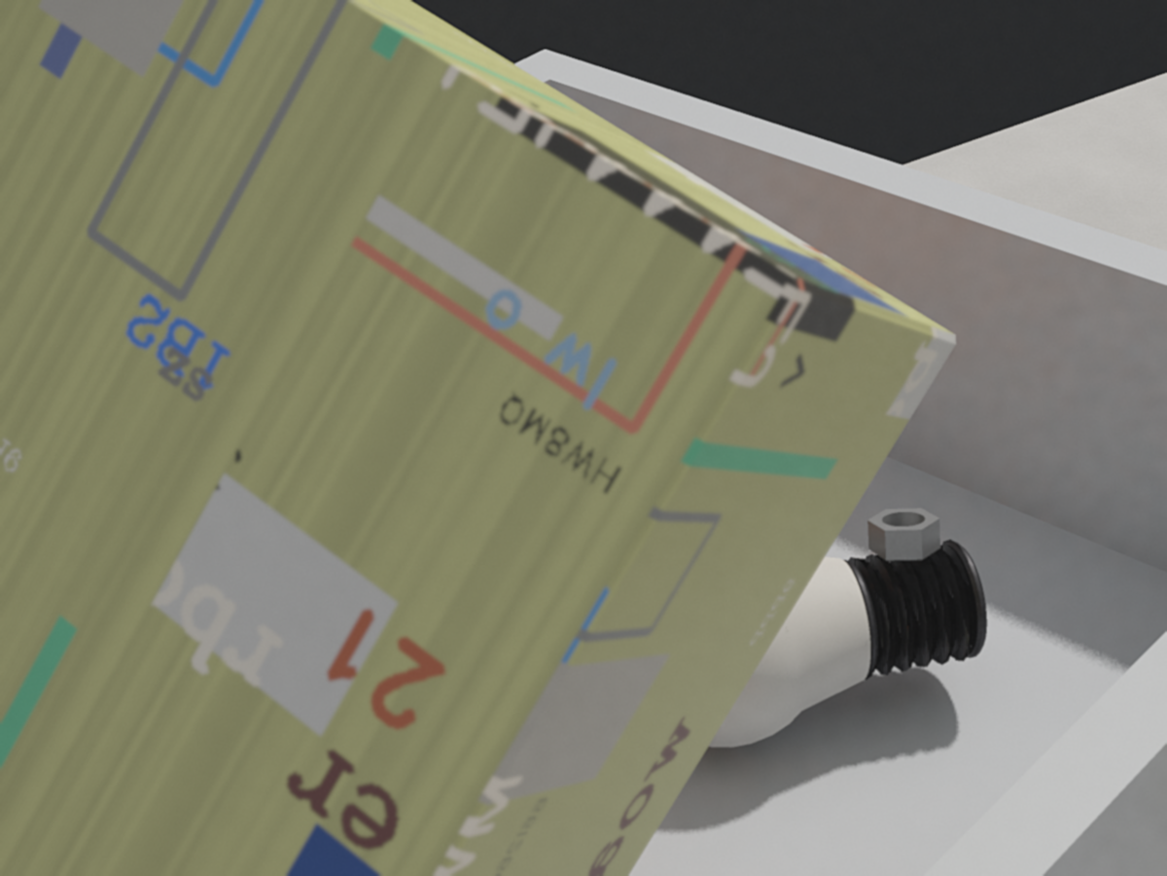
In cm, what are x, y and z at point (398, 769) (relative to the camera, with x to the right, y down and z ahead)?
(-1.8, 3.2, 21.1)

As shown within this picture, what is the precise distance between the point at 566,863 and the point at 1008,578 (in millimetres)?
285

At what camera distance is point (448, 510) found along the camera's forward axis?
0.210m

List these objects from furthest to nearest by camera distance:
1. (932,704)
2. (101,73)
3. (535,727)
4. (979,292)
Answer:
(979,292), (932,704), (101,73), (535,727)

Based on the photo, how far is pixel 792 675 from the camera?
0.440 meters

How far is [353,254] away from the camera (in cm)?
21.5

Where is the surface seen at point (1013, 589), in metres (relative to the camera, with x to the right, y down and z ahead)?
(0.098, 0.034, 0.504)

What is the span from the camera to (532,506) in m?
0.206

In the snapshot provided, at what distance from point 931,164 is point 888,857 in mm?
312

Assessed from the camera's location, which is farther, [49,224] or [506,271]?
[49,224]

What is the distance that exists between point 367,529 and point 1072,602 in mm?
316

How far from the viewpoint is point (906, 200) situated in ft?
1.674

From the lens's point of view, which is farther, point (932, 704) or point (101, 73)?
point (932, 704)

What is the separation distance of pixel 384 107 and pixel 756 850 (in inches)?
9.99

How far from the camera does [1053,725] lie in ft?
1.523

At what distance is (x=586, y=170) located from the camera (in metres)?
0.206

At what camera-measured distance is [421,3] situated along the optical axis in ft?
2.807

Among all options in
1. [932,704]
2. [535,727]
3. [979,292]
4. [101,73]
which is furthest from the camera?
[979,292]

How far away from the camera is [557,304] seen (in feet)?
0.677

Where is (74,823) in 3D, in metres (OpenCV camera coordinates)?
(-0.052, 0.039, 0.225)

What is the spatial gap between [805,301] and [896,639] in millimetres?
261

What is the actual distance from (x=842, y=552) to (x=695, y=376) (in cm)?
32.2

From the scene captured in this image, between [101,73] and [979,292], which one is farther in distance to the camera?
[979,292]
